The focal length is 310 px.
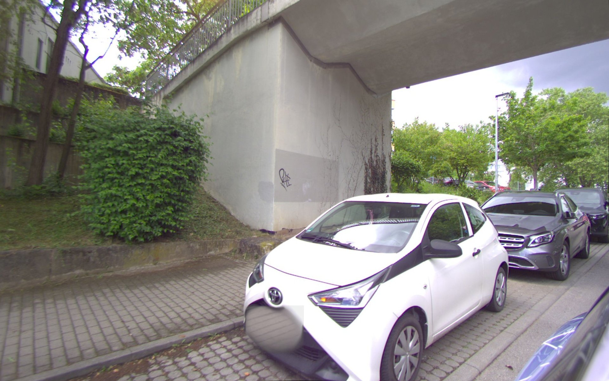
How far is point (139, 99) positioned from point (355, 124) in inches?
237

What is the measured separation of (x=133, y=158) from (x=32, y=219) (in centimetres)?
218

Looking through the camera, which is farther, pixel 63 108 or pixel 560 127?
pixel 560 127

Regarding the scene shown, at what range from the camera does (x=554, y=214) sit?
5.78 meters

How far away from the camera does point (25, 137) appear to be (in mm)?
7985

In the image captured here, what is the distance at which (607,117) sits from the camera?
1845 inches

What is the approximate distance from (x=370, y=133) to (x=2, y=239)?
29.9 feet

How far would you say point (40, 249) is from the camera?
4.64 m

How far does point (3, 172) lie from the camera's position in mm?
7676

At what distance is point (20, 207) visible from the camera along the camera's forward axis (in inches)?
234

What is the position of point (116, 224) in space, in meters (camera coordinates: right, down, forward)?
(-3.10, 0.61, 5.30)

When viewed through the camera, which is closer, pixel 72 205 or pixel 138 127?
pixel 138 127

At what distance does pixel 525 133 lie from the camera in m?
26.6

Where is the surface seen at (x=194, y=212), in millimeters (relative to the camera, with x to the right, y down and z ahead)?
(-2151, 504, 6421)

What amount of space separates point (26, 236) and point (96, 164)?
1.47 metres

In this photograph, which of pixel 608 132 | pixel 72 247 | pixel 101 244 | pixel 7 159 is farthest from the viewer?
pixel 608 132

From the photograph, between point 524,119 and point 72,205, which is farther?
point 524,119

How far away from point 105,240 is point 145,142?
1760 millimetres

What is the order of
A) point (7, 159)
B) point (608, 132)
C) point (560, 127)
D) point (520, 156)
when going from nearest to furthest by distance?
point (7, 159) < point (560, 127) < point (520, 156) < point (608, 132)

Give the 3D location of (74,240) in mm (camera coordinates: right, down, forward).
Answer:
(-3692, 840, 5150)

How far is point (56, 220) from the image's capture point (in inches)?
225

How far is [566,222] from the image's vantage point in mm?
5603

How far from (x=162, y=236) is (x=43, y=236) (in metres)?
1.80
